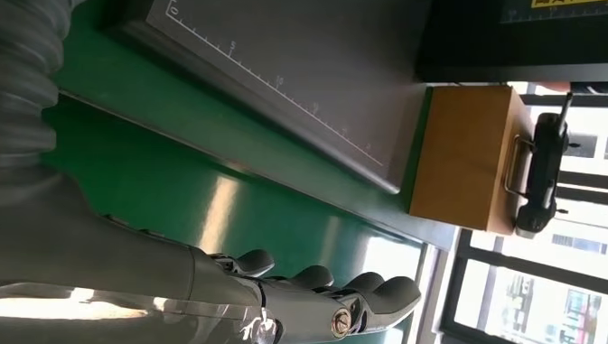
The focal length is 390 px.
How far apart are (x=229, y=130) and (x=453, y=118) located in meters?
0.342

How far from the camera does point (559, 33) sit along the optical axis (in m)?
0.357

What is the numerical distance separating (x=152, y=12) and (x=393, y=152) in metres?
0.281

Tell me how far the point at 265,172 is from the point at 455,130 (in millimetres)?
305

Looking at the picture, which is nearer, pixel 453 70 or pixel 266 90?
pixel 266 90

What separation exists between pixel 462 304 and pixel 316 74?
8.611 feet

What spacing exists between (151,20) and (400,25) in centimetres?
27.1

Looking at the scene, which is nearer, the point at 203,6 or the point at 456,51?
the point at 203,6

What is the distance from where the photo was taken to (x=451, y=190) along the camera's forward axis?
50.0 cm

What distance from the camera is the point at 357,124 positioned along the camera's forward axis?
13.95 inches

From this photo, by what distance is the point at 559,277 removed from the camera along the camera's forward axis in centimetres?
239.8

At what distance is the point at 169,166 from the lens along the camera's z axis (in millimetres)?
265

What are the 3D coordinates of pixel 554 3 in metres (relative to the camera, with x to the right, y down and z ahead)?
(0.241, -0.162, 0.365)

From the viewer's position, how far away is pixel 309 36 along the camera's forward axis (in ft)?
0.954

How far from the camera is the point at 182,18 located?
0.212 meters

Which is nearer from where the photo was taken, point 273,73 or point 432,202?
point 273,73

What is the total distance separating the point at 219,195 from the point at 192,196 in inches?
0.92

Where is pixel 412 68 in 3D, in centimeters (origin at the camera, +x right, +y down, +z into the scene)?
(11.9, -11.4, 42.3)

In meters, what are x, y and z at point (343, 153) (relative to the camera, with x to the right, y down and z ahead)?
(0.036, -0.017, 0.348)

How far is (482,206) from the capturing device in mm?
475

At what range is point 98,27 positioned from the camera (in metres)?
0.205
